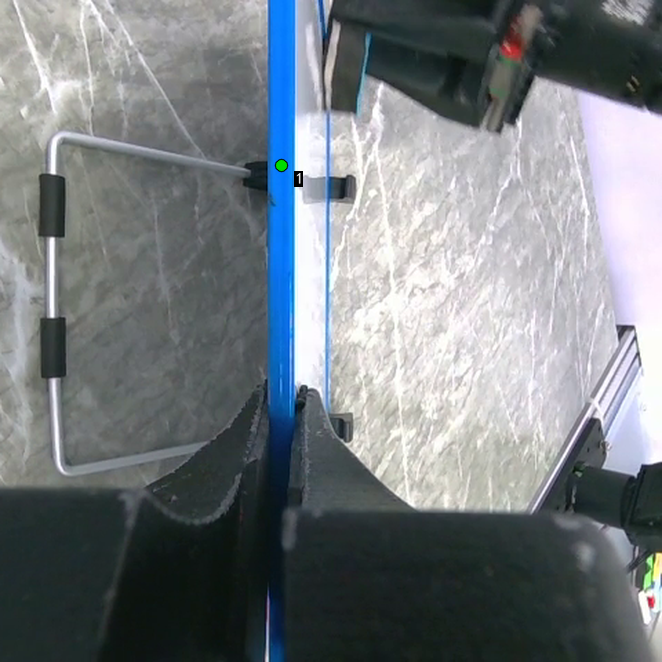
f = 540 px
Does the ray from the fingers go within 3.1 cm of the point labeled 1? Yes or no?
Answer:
No.
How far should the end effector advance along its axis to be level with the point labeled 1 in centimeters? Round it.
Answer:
2 cm.
